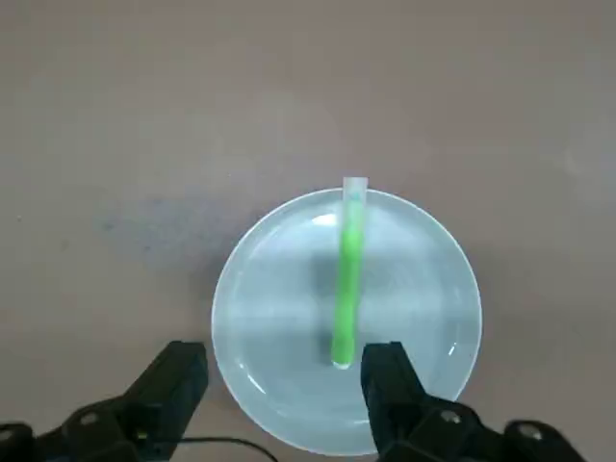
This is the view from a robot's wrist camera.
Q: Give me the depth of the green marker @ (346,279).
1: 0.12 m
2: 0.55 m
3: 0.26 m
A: 3
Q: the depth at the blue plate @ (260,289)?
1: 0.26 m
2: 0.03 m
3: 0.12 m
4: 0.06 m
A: 1
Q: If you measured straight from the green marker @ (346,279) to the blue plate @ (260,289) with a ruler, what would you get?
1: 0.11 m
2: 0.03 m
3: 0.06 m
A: 3
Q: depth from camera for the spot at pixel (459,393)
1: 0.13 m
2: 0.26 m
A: 2
